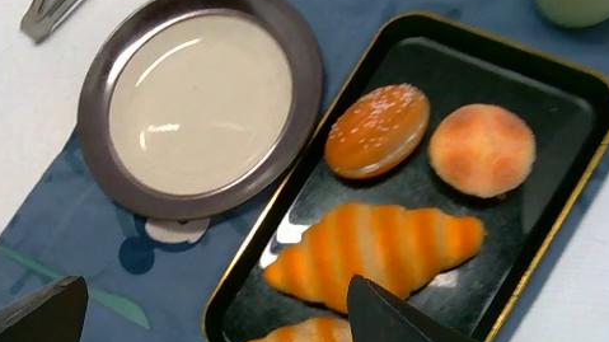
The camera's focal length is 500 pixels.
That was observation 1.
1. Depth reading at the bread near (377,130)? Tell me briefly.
It's roughly 353 mm from the lens.
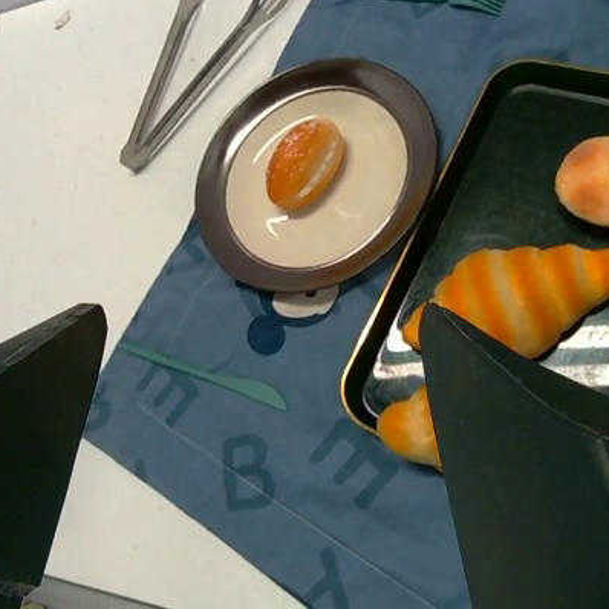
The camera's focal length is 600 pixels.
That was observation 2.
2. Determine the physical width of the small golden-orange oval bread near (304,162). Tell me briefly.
I'd say 57 mm.
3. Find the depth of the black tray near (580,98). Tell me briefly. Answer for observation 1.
The camera is 360 mm from the black tray near (580,98).
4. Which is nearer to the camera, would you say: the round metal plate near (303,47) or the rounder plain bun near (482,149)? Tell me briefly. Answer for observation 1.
Looks like the rounder plain bun.
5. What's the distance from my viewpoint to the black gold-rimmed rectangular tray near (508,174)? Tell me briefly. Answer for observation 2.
Maybe 467 mm.
